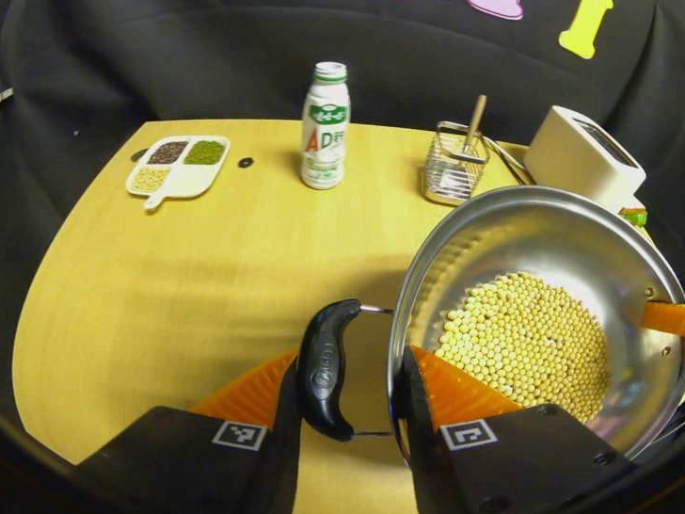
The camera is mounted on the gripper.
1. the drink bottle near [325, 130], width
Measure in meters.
0.060
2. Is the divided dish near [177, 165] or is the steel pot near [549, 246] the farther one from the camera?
divided dish
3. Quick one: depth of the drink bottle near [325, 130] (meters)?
0.381
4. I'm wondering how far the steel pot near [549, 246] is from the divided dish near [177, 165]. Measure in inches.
20.7
